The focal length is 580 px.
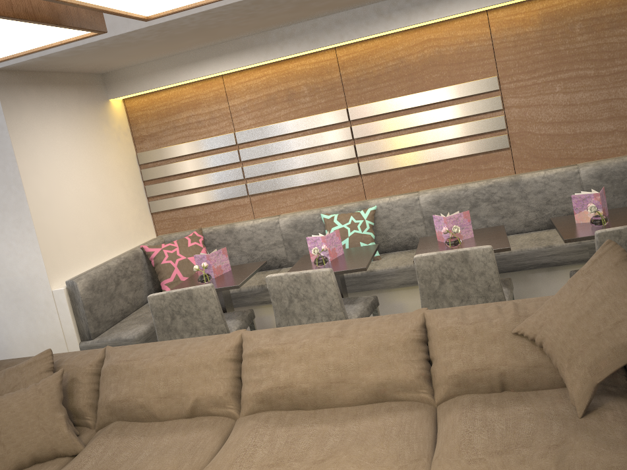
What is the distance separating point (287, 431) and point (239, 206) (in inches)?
102

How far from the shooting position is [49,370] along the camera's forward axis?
8.73ft

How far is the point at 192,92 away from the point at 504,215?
2.50 m

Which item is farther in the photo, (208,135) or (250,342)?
(208,135)

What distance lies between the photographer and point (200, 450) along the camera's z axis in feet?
7.43

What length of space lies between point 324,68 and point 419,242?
1.53m

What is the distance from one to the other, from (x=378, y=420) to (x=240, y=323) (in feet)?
4.76

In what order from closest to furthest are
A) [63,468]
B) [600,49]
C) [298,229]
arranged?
[63,468], [600,49], [298,229]

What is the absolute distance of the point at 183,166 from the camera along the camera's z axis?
4.62 m

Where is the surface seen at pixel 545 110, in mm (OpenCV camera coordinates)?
(1575, -844, 3878)

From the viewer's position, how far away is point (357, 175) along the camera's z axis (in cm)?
431

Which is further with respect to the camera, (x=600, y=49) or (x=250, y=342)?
(x=600, y=49)

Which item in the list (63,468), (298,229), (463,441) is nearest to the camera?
(463,441)

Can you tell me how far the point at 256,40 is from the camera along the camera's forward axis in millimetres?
4056

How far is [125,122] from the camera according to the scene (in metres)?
4.63

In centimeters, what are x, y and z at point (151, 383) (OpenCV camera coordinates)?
(-68, 62, 253)

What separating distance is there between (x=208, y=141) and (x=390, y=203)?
1.52m

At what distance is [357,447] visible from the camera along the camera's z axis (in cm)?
203

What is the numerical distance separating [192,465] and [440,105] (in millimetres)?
2871

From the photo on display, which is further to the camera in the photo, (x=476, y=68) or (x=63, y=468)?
(x=476, y=68)

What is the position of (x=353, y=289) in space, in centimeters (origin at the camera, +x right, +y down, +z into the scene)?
(26, 36, 392)

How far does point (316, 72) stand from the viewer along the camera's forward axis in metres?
4.19

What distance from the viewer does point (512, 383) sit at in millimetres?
2113
